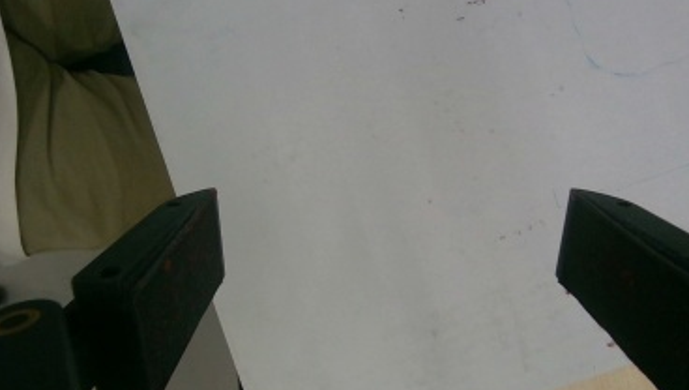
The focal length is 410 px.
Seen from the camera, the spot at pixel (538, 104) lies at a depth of 28.3 centimeters.
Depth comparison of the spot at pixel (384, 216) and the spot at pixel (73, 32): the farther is the spot at pixel (73, 32).
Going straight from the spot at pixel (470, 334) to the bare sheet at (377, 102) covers 17.8 centimeters.
